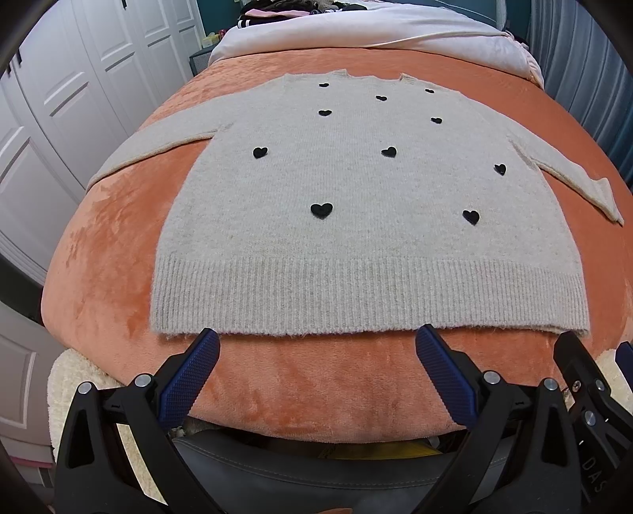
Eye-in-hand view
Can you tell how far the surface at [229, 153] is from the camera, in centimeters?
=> Its depth is about 29.1 cm.
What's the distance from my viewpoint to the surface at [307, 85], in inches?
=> 15.8 in, roughly.
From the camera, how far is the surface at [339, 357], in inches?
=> It's about 6.7 in away.
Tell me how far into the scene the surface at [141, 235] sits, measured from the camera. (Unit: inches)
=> Roughly 9.5 in from the viewpoint.
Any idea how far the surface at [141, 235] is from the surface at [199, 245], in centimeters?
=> I'd say 10.8 cm.
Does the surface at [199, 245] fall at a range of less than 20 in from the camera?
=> yep
